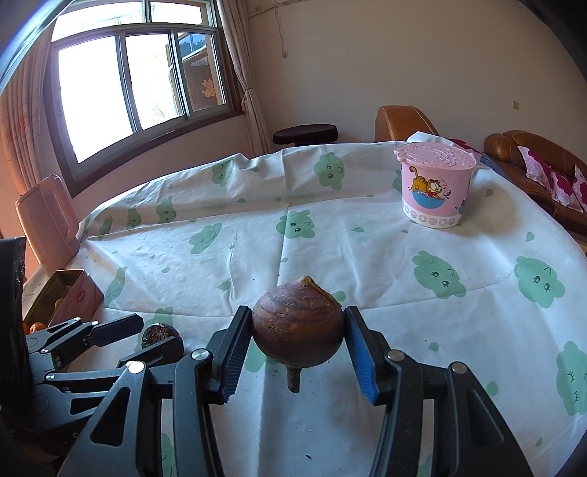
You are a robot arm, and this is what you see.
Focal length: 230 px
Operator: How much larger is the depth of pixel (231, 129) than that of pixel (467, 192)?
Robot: About 65.1 inches.
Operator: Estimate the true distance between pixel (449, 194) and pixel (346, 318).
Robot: About 7.6 inches.
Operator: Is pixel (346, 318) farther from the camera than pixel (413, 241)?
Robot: Nope.
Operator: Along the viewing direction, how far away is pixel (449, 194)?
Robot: About 7.7 inches.
